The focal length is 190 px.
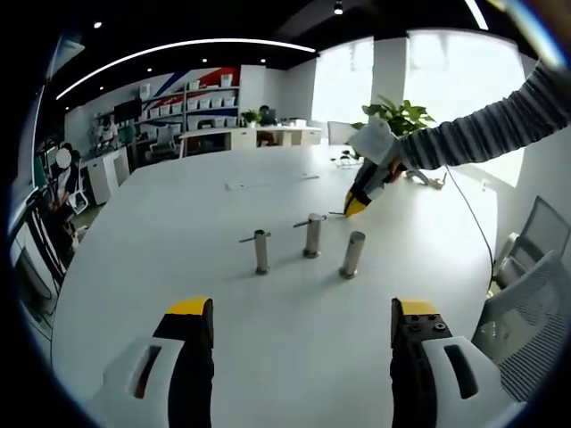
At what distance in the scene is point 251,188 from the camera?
19.40 inches

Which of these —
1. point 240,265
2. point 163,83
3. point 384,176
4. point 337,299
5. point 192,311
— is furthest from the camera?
point 163,83

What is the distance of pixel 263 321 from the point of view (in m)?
0.18

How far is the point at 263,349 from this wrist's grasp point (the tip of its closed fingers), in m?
0.09

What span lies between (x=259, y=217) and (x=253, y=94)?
558.1cm

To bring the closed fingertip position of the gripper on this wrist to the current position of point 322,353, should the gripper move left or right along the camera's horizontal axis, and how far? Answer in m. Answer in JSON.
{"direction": "right", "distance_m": 0.021}

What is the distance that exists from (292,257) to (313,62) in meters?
5.11

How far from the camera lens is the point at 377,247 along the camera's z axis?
0.30 meters

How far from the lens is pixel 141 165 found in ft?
11.36

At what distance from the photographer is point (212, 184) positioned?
1.682ft

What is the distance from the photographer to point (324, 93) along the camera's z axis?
356.4cm

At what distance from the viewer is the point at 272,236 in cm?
31.6

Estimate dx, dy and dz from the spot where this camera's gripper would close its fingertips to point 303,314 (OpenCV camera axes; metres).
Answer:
(0.003, 0.049, 0.077)

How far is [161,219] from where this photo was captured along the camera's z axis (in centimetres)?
33.2

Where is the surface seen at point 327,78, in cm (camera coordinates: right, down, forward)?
(67.0, -310.8, 332.0)

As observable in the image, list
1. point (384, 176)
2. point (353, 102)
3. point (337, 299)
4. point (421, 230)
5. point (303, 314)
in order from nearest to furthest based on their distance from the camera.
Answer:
point (303, 314)
point (337, 299)
point (384, 176)
point (421, 230)
point (353, 102)

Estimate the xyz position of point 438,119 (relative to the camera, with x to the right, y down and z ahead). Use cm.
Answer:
(181.5, -126.5, 168.3)

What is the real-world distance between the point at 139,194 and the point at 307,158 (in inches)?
28.10

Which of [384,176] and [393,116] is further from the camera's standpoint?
[393,116]

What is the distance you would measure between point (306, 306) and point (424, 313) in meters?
0.15

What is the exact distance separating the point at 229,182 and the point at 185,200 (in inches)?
5.96

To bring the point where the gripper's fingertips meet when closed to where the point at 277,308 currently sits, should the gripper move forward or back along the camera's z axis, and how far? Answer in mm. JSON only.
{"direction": "forward", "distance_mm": 82}

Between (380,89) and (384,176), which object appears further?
(380,89)

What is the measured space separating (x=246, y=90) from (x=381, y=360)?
5.87 meters

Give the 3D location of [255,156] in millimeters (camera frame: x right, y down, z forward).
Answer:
(-197, -289, 840)

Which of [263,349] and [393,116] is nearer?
[263,349]

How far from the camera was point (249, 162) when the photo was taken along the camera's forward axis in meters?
0.74
